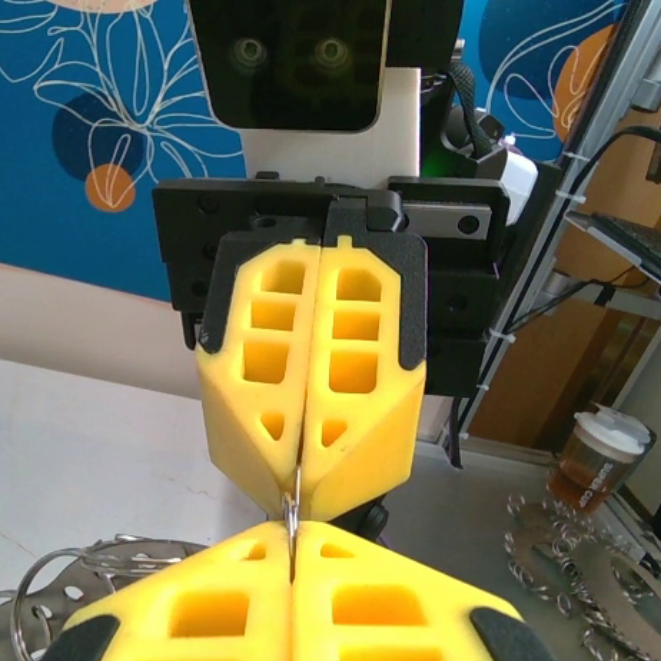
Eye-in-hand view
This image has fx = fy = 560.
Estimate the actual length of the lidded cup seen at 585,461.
about 0.153 metres

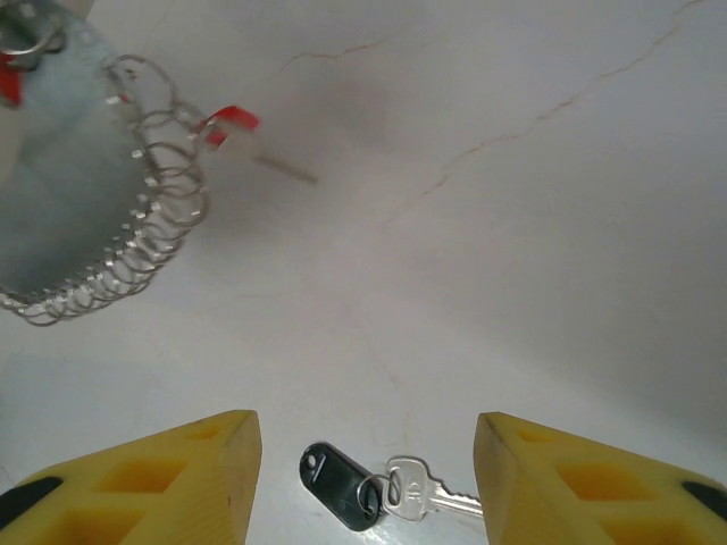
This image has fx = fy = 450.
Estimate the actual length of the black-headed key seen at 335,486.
about 0.048 metres

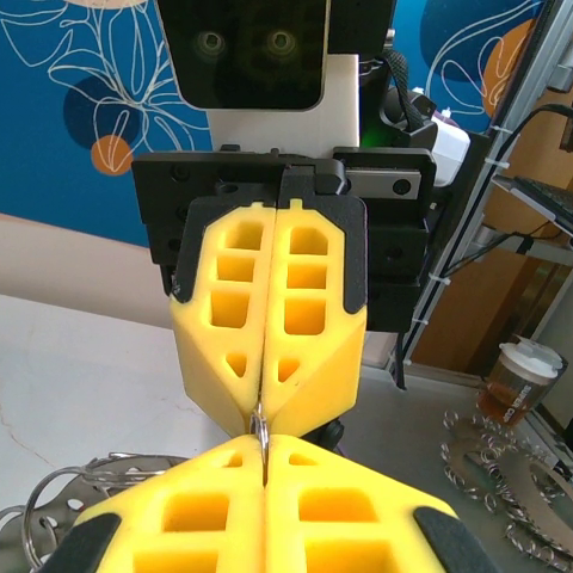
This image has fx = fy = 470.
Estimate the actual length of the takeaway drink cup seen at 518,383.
about 0.151 metres

